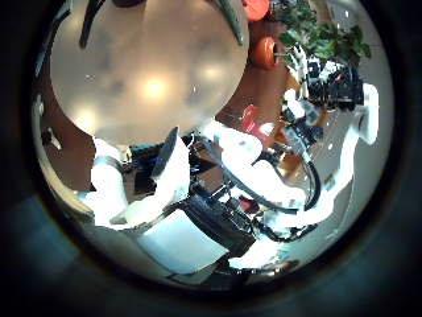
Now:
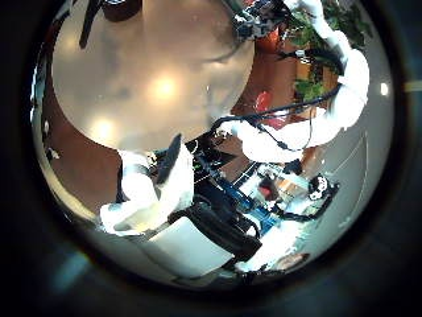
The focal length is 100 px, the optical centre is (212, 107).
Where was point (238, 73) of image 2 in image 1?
[227, 80]
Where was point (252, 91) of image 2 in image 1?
[239, 102]
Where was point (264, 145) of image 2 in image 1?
[245, 157]
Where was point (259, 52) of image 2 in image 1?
[251, 65]
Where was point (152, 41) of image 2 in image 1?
[148, 32]
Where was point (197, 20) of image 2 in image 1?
[196, 22]
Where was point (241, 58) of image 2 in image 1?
[233, 67]
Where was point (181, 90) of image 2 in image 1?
[167, 86]
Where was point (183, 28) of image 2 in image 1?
[181, 26]
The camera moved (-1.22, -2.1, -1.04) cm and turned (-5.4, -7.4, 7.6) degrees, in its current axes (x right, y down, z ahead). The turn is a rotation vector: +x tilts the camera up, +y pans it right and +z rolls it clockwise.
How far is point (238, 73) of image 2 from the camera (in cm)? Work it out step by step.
Same point in image 1: (227, 80)
Lens distortion: small
Corrected for the turn = (227, 80) rotated by (5.4, 7.4, -7.6) degrees = (237, 66)
Shift in y = 66 - 73 = -7 px, too small to triangulate
Depth by eye ~ 45.5 cm
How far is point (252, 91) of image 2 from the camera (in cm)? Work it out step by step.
Same point in image 1: (239, 102)
Lens distortion: small
Corrected for the turn = (239, 102) rotated by (5.4, 7.4, -7.6) degrees = (252, 87)
Shift in y = 87 - 91 = -4 px, too small to triangulate
Depth by eye ~ 189.3 cm
